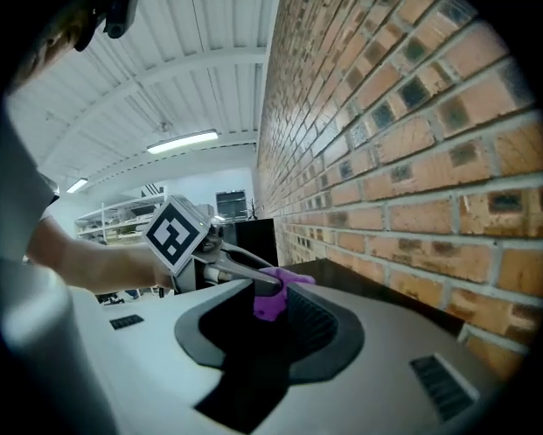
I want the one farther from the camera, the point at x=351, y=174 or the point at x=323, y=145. the point at x=323, y=145
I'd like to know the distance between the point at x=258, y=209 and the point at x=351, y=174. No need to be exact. 3074 millimeters
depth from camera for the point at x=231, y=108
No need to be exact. 1646 millimeters
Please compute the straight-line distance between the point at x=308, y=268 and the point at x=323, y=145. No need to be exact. 377 millimeters
